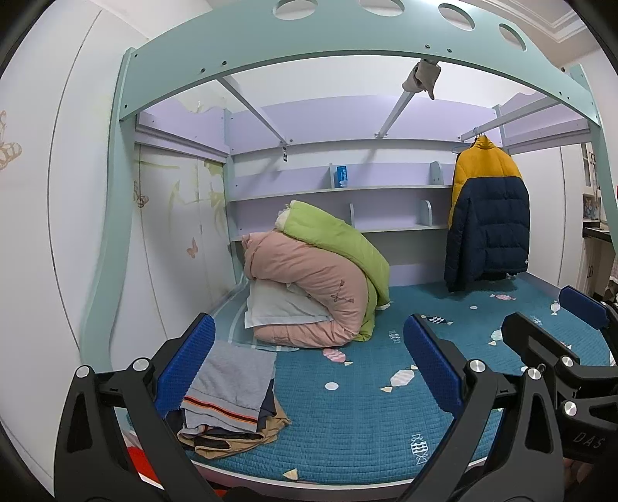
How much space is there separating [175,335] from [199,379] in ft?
1.47

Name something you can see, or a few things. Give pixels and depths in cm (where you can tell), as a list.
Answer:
- white wardrobe [58,212]
- blue bed [367,406]: 55.2 cm

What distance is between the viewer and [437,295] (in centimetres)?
118.1

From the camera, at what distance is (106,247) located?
1.614ft

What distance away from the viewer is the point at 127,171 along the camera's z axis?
55.5 centimetres

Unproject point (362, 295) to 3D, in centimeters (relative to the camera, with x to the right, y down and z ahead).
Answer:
(20.2, 17.8, 88.3)

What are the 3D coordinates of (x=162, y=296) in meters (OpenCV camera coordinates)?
(-0.571, 0.184, 0.775)

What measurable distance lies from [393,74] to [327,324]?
1492 millimetres

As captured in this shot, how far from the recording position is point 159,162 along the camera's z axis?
760 millimetres

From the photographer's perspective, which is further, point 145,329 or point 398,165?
point 398,165

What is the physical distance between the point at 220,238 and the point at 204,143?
1.777ft

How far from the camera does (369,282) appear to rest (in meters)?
0.95

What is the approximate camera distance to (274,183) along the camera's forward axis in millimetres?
1373

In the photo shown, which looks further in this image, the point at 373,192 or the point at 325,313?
the point at 373,192

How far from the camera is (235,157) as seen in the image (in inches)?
54.66

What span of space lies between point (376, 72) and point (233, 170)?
44.20 inches

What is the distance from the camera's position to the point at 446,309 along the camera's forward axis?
1023 millimetres

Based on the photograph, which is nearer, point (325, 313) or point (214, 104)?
point (325, 313)
